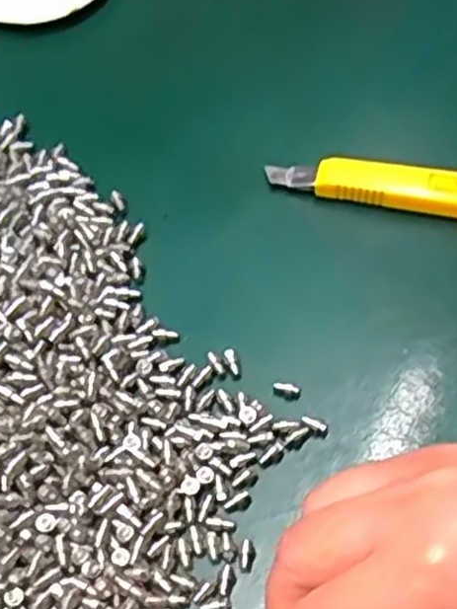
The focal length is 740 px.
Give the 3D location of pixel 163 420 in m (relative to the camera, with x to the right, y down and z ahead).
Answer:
(-0.024, 0.043, 0.271)

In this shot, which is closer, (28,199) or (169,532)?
(169,532)

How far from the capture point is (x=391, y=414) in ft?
0.869

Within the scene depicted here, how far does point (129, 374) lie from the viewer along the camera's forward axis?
0.281 meters

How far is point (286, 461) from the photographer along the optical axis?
262mm

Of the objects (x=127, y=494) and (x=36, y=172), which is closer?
(x=127, y=494)

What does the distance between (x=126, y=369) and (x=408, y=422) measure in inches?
4.16

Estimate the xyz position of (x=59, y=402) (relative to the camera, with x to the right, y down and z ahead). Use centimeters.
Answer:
(-5.9, 3.6, 26.9)

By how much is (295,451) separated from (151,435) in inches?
2.06

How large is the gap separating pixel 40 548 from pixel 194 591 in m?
0.053

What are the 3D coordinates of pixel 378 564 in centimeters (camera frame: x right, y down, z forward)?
(3.7, 6.4, 17.2)

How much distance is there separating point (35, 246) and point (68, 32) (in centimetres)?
13.5

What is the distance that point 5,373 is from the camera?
0.268 m

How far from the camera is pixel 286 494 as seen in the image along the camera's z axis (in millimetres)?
254

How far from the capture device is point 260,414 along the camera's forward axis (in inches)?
10.44

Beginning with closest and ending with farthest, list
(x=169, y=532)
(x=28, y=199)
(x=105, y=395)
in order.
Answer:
(x=169, y=532) < (x=105, y=395) < (x=28, y=199)

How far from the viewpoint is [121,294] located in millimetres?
305

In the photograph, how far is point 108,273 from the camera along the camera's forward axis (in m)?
0.310

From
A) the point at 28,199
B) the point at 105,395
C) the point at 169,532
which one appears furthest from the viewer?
the point at 28,199

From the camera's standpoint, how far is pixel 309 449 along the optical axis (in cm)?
26.2

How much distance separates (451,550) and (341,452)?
0.094 m

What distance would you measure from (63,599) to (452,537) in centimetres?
13.0
